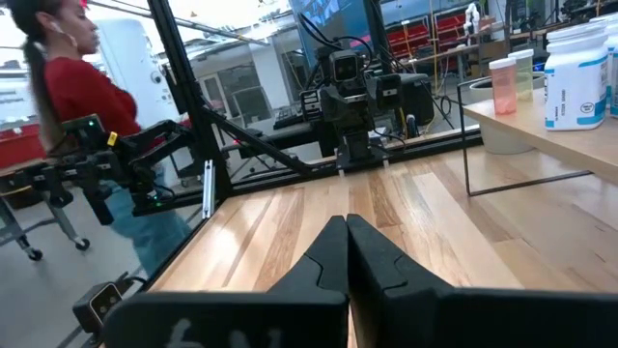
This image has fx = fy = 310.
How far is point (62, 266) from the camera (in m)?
2.97
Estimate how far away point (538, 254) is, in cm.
34.8
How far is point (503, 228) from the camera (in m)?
0.41
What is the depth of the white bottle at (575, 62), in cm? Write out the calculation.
Physical span ≈ 8.2 cm
Endpoints: (575, 26), (575, 129)
Span in the image = 129 − 26 = 103 px
Distance from the camera = focal length × physical span ÷ span in the image = 310 × 8.2 ÷ 103 = 24.7 cm
